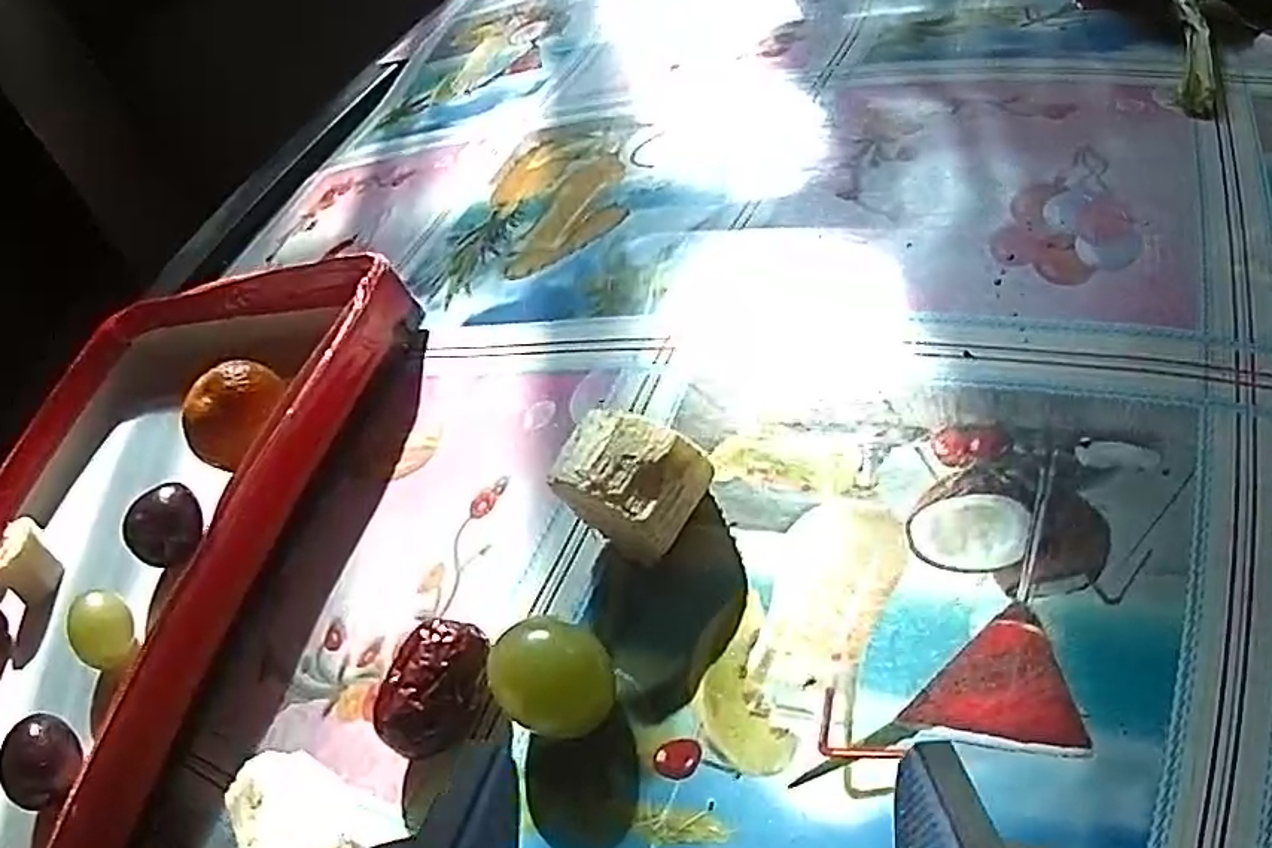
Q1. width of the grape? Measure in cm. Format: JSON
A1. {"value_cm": 2.4}

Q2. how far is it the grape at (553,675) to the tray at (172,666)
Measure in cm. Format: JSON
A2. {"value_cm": 11.3}

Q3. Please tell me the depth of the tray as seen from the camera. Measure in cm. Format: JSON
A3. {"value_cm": 20.4}

